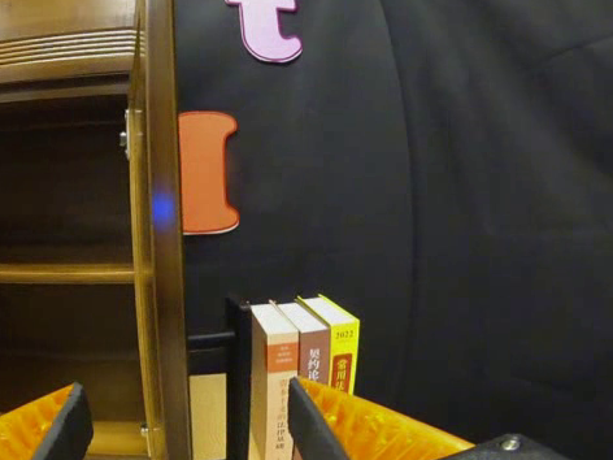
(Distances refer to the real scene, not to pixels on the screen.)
Input: dist the point at (266, 77) to the point at (404, 239)?
Output: 605mm
Input: What depth does the camera see the point at (81, 212) at?
Output: 680mm
Input: Compared to the point at (213, 442), how much farther from the lens is the point at (331, 147)?
Output: 427mm
Input: Based on this photo, what's the distance between the point at (81, 212) and the point at (72, 404)?
Output: 660mm
